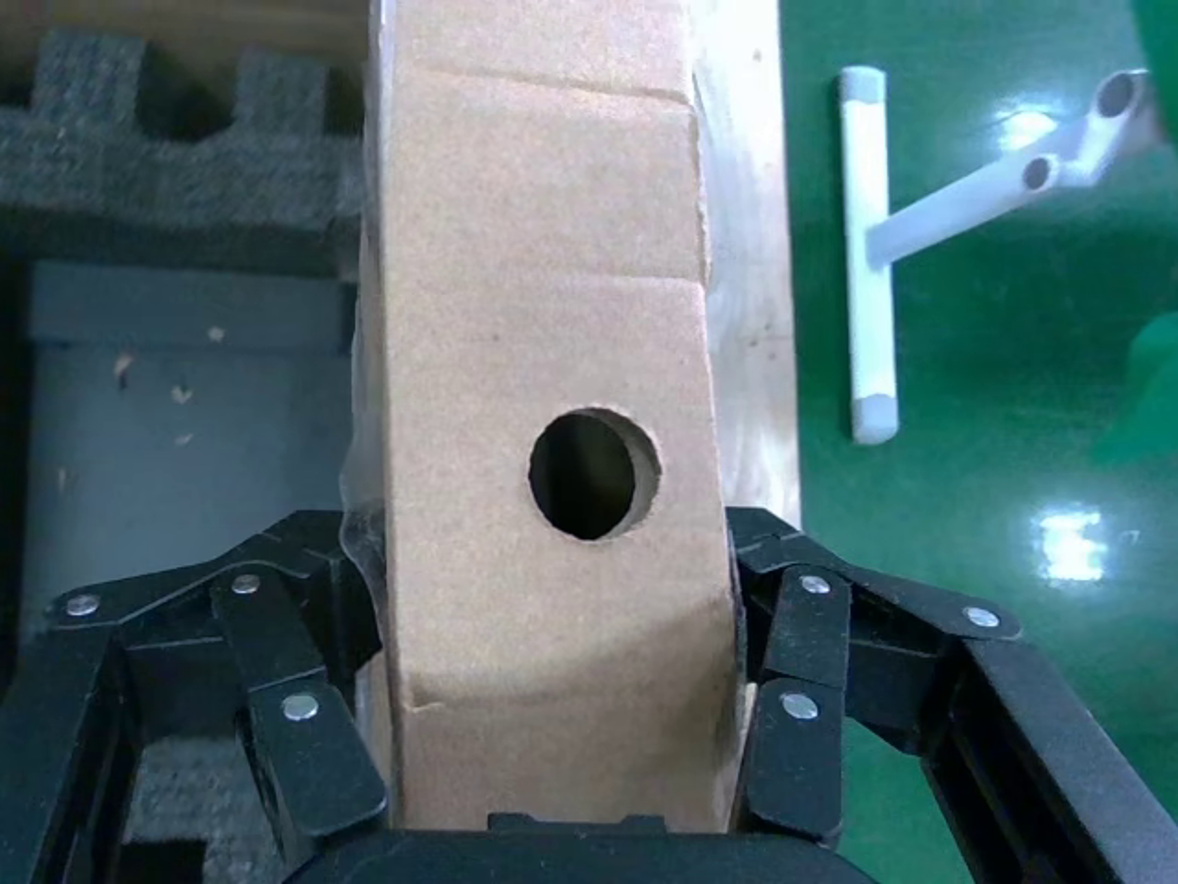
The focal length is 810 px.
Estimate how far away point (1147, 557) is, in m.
1.281
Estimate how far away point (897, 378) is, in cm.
120.7
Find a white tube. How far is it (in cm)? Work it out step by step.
Location: (862, 81)
Edges: (862, 66), (875, 442)
Size in the image = √((875 - 862)² + (442 - 66)²) = 376 px
True size ≈ 55.0 cm
Distance from the camera = focal length · true size / size in the image = 810 · 55.0 / 376 = 118.5 cm
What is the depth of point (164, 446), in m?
0.423
